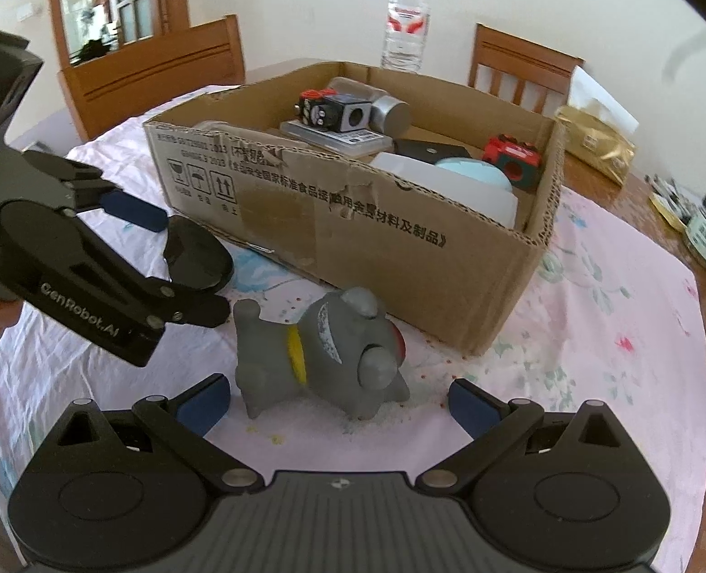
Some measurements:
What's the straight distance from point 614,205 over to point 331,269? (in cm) About 35.6 centimeters, straight-line.
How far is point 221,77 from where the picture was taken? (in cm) Estimated at 57.0 centimeters.
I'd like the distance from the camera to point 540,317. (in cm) About 18.3 centimeters from the camera.
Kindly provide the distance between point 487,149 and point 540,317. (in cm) Best guess: 16.0 centimeters.
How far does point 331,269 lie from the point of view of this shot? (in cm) Depth: 17.2 centimeters.
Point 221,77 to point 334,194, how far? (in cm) Roughly 64.3 centimeters.
